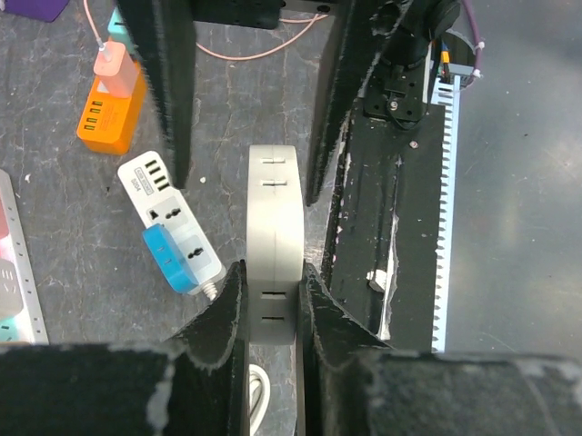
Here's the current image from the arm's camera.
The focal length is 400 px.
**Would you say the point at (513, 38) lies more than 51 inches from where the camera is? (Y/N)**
N

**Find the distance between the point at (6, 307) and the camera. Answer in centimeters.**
34.8 centimeters

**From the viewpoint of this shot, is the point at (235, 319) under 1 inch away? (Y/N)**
N

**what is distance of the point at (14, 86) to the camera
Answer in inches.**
18.8 inches

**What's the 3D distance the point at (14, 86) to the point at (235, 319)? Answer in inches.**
21.4 inches

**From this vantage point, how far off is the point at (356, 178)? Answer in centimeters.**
45.9 centimeters

